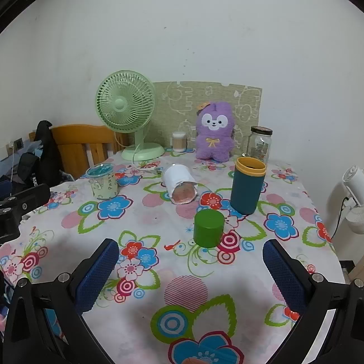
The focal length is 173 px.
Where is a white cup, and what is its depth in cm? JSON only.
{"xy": [180, 182], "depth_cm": 35.3}
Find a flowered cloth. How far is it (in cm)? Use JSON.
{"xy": [147, 218], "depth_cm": 33.9}
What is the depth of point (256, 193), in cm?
32.6
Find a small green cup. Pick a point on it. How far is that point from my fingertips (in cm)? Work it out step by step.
Where the fingertips would meet: at (192, 238), depth ≈ 12.9 cm
Small green cup: at (209, 228), depth ≈ 25.9 cm
Ahead = object depth − fingertip depth = 25.9 − 12.9 = 13.0 cm
Right of the fingertips ≈ 2.7 cm
Down from the fingertips ≈ 2.0 cm
Straight-line distance = √(ahead² + right² + down²) = √(13.0² + 2.7² + 2.0²) = 13.4 cm
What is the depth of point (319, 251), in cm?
25.4
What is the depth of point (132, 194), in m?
0.410
